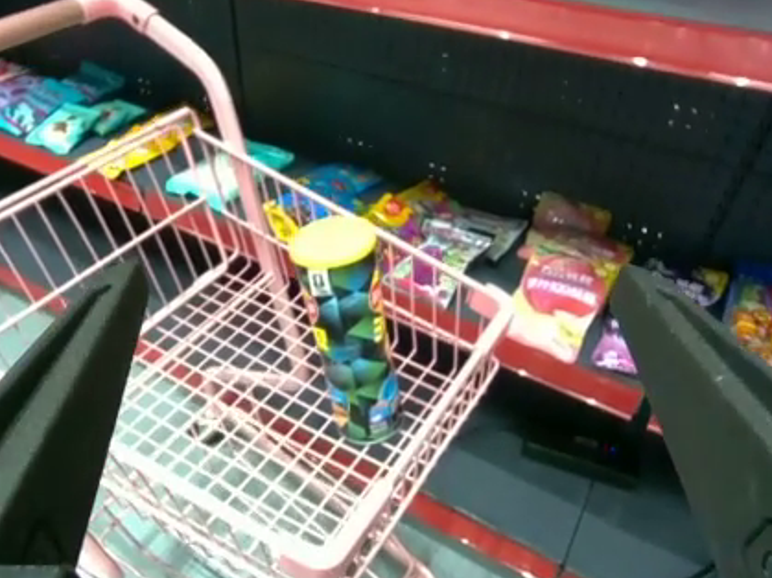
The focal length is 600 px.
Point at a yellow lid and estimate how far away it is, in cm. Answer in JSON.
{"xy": [332, 242], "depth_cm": 46.1}
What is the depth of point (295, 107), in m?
1.10
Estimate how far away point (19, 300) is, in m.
1.65
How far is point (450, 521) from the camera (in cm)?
104.4
